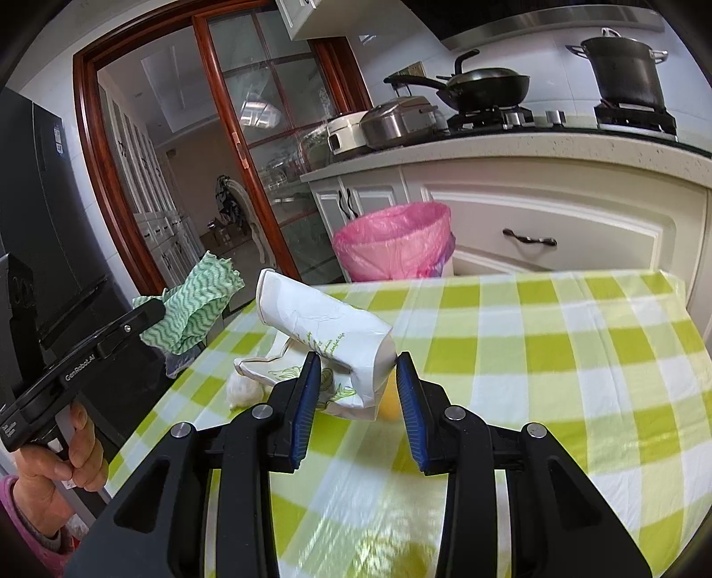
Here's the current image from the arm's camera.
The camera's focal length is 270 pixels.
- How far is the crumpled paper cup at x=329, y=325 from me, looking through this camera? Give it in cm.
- Approximately 12.4 cm.
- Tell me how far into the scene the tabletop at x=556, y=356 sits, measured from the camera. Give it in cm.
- Approximately 22.9 cm.
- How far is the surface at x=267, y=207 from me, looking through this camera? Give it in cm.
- Approximately 137.7 cm.
